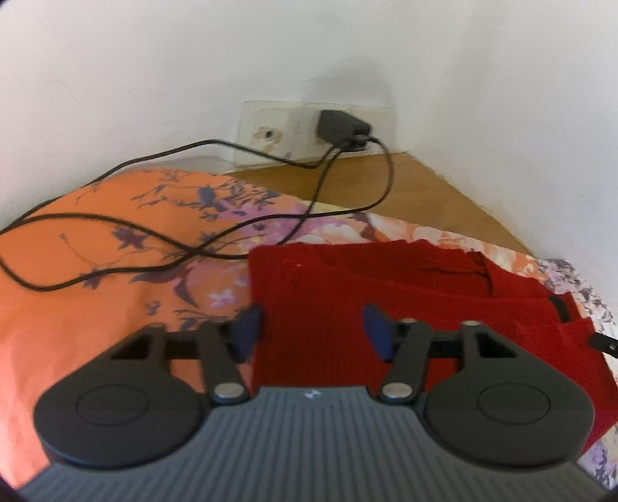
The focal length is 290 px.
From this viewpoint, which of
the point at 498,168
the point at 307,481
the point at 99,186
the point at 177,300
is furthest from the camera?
the point at 498,168

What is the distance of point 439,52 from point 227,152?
1.503 ft

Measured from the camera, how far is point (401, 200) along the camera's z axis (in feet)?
1.399

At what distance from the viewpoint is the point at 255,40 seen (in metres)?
0.251

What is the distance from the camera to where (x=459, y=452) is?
3.8 cm

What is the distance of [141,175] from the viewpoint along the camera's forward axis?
252 millimetres

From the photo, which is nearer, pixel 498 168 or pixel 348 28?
pixel 348 28

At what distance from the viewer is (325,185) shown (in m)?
0.388

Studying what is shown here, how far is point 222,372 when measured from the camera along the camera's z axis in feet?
0.220

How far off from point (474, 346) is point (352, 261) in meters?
0.187

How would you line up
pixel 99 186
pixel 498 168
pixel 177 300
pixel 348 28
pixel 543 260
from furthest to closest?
pixel 498 168 > pixel 543 260 > pixel 348 28 > pixel 99 186 > pixel 177 300

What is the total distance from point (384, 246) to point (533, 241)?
39.6 cm

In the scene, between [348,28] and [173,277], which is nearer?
[173,277]

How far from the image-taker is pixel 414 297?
8.62 inches

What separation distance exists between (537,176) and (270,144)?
47.7cm

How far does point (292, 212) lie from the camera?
29.1 centimetres

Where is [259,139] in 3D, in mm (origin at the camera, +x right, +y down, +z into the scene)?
(-68, -124, 343)

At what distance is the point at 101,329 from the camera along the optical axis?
0.491 feet

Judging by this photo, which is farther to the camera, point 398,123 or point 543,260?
point 398,123

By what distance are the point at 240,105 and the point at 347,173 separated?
19.8 cm

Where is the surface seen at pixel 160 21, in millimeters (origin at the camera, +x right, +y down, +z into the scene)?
(-138, -196, 175)

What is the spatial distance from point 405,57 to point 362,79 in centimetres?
11.0

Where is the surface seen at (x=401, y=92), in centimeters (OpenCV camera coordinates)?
(16.2, -26.9, 46.4)
